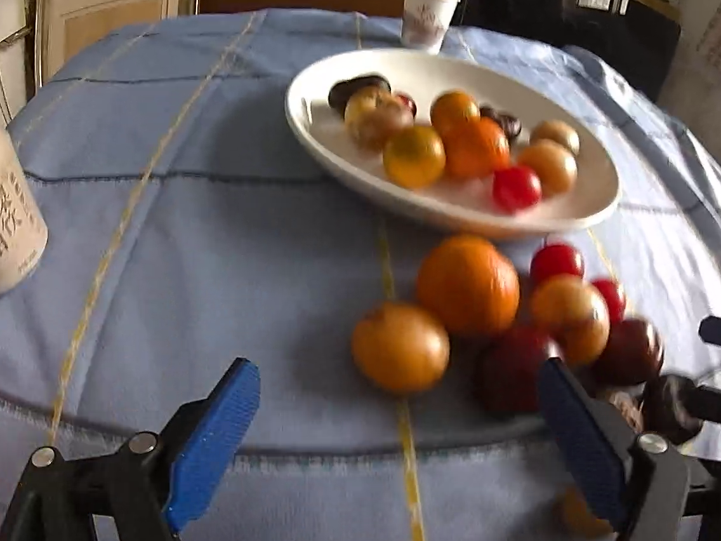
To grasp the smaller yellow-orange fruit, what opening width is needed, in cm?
roughly 4 centimeters
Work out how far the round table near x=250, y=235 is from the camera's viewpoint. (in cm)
roughly 20 centimeters
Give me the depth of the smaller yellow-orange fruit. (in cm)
roughly 15 centimeters
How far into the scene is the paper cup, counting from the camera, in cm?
roughly 42 centimeters
